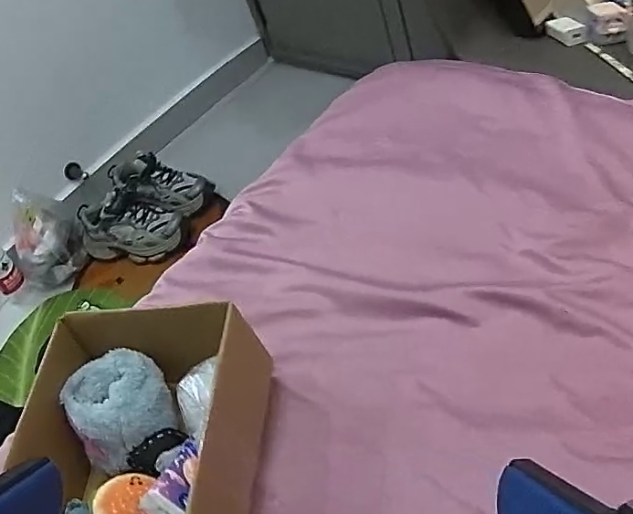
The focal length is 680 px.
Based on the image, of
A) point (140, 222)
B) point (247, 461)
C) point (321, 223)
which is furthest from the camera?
point (140, 222)

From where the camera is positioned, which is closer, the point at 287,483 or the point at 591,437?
the point at 591,437

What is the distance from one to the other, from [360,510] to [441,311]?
166mm

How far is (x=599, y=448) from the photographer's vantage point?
1.304ft

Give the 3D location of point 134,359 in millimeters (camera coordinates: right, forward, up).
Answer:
(-132, 481, -74)

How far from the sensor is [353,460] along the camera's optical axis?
453 mm

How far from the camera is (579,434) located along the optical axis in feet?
1.35

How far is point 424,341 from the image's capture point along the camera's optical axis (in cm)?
50.2

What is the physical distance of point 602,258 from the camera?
50.1 cm

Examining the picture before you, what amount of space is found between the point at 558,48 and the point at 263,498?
0.64 m

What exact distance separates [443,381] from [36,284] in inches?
46.23

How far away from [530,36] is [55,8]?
3.371 ft

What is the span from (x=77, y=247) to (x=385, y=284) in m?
1.01

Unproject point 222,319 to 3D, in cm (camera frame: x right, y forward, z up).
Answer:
(-6.6, 47.6, -4.4)

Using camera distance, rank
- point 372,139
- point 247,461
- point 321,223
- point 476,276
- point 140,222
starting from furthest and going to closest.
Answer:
point 140,222 → point 372,139 → point 321,223 → point 476,276 → point 247,461

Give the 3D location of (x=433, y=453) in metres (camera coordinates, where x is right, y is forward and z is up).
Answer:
(0.079, 0.437, -0.130)

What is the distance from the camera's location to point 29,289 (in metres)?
1.42

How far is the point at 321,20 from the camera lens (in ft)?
5.29

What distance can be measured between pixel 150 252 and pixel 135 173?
0.18m

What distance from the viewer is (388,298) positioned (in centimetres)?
53.3

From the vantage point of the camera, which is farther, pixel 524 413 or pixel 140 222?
pixel 140 222

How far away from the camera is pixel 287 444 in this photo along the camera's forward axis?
0.48m
